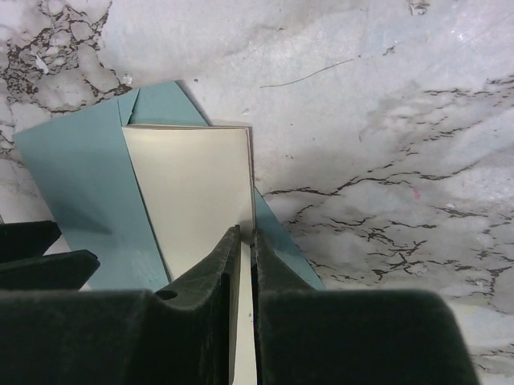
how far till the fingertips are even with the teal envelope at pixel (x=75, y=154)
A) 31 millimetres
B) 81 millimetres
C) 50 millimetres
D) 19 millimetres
C

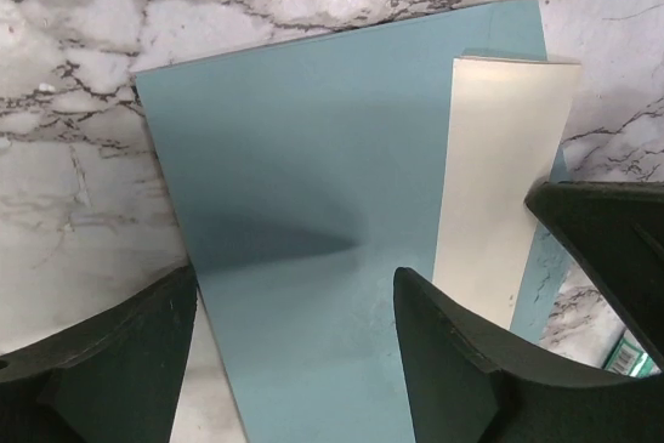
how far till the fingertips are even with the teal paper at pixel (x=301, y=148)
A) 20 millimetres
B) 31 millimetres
B

